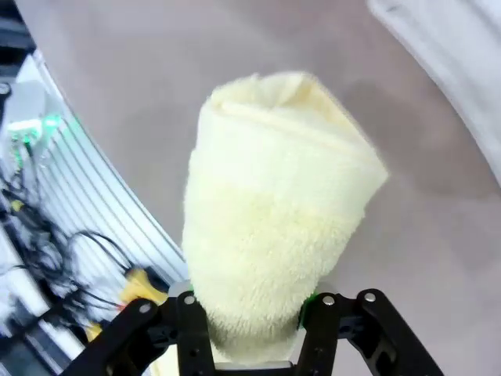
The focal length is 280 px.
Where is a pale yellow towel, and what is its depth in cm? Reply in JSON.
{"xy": [286, 174], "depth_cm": 8.6}
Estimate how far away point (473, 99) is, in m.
0.190
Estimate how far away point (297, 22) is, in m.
0.232
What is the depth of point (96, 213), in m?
0.510
